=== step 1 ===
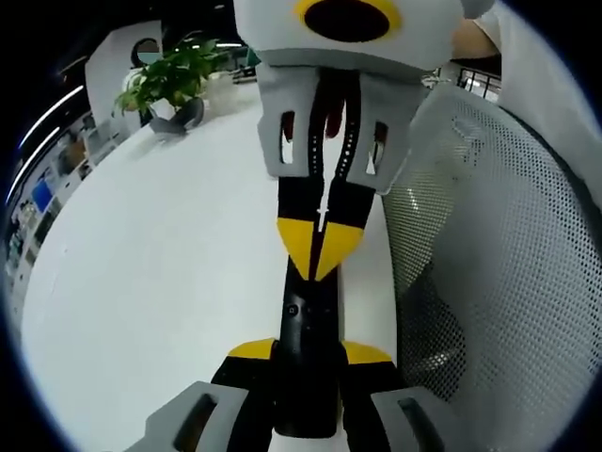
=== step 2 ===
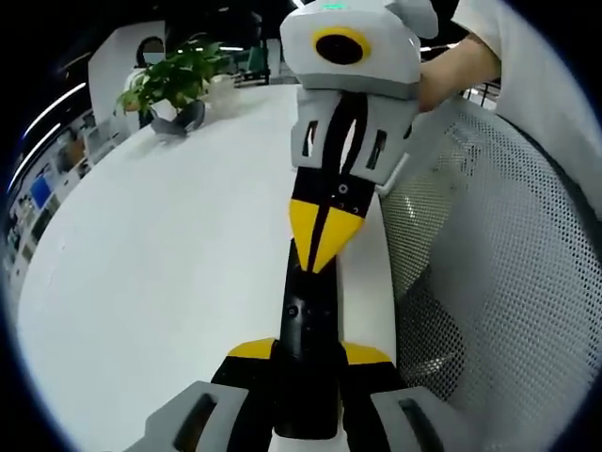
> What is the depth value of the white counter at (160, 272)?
Approximately 15.3 centimetres.
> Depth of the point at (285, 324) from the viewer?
Approximately 12.7 centimetres.
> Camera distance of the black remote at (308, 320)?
Approximately 12.7 centimetres.
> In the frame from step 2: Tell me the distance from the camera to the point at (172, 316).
Approximately 12.8 centimetres.
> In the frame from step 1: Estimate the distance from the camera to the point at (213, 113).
Approximately 44.5 centimetres.
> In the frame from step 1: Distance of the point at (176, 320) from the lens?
Approximately 12.9 centimetres.
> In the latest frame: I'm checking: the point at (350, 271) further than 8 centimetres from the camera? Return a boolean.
True
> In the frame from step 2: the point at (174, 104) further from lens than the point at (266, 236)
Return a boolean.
True
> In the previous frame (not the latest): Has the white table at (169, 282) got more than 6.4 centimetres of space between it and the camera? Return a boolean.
True
